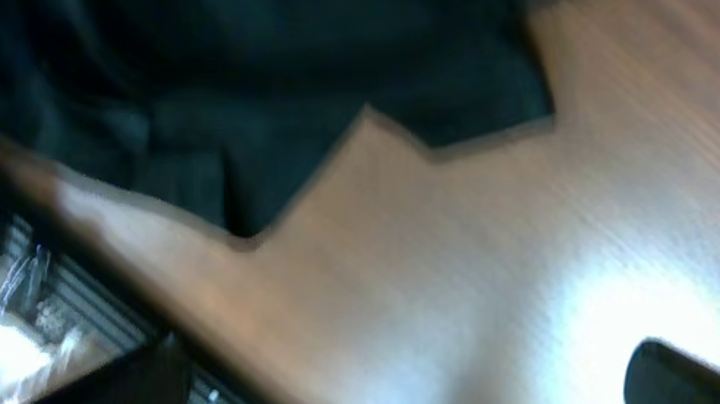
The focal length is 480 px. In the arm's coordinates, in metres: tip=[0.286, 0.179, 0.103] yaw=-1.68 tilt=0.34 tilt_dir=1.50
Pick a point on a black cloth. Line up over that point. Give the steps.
Black cloth: at (174, 51)
Going straight down, the gripper lands at: (501, 162)
Gap right in the image ≈ -0.158 m
Gap up in the image ≈ 0.034 m
Image right, in the arm's axes = (cos(yaw), sin(yaw)) = (cos(-1.68), sin(-1.68)) = (-0.109, -0.994)
Image up, in the arm's axes = (-sin(yaw), cos(yaw)) = (0.994, -0.109)
Move = gap right * image right + gap up * image up = -0.158 * (-0.109, -0.994) + 0.034 * (0.994, -0.109) = (0.051, 0.153) m
New position = tip + move = (0.286, 0.179) + (0.051, 0.153) = (0.337, 0.332) m
Distance to move = sqrt(0.051^2 + 0.153^2) = 0.161 m
Lined up before moving (within 0.02 m)? 0.161 >= 0.02, so no
